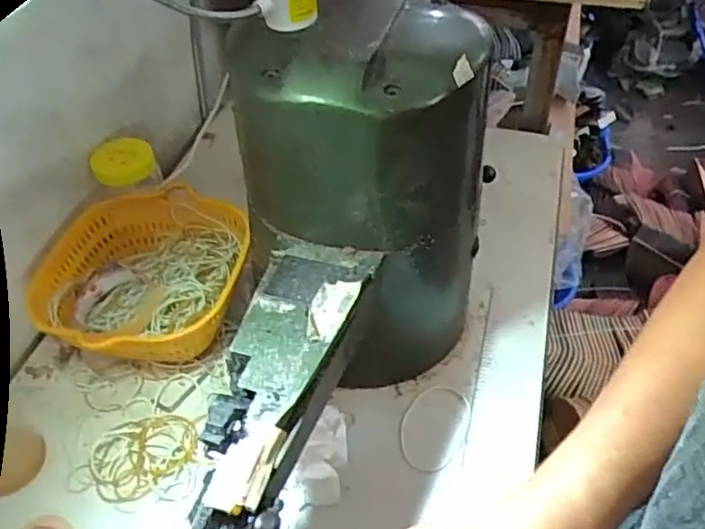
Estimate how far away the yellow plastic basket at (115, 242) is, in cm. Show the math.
Opposite edges: (33, 271), (242, 271)
True size ~ 22.6 cm
Size in the image = 242 - 33 = 209 px
Focal length ~ 620 px
Distance = focal length * true size / size in the image = 620 * 22.6 / 209 = 67.0 cm
